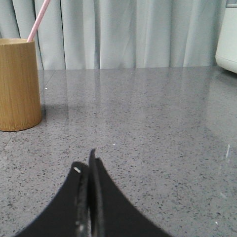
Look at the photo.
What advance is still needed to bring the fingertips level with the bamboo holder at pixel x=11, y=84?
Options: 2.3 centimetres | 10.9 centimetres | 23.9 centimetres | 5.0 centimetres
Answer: 23.9 centimetres
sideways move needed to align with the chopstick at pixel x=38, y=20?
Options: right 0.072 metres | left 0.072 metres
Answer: left 0.072 metres
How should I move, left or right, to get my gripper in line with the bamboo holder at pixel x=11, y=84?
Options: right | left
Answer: left
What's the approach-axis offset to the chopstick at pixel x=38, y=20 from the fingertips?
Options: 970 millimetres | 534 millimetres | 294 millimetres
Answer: 294 millimetres
